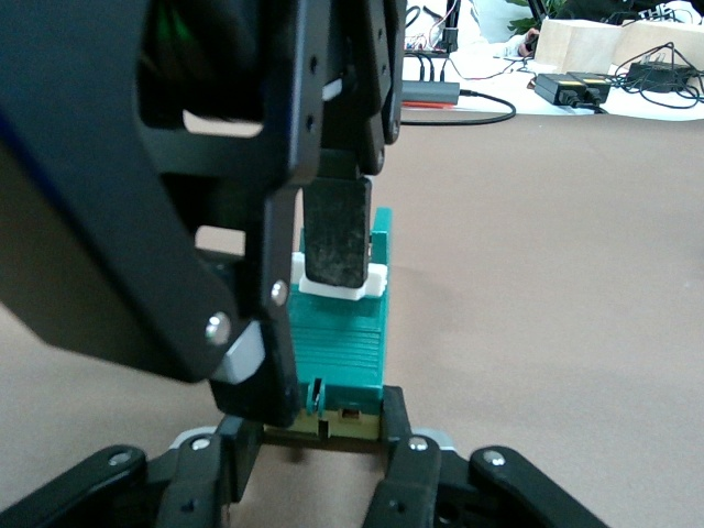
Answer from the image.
Relative to the camera, the spot at pixel (466, 152) sits at a depth of 43.6 centimetres.
Measured from the camera, the spot at pixel (418, 186) is 36.0 centimetres away.
The spot at pixel (139, 336) lies at a distance from the spot at pixel (587, 326) of about 20.9 centimetres.
The depth of the spot at pixel (587, 326) is 21.2 centimetres.
As the crow flies, the spot at pixel (418, 186) to the spot at pixel (466, 152) is 11.0 centimetres.
In the comparison between the spot at pixel (139, 336) and the spot at pixel (337, 261), the closer to the camera is the spot at pixel (139, 336).
Between the spot at pixel (345, 47) and the spot at pixel (657, 147), the distance is 47.9 centimetres.
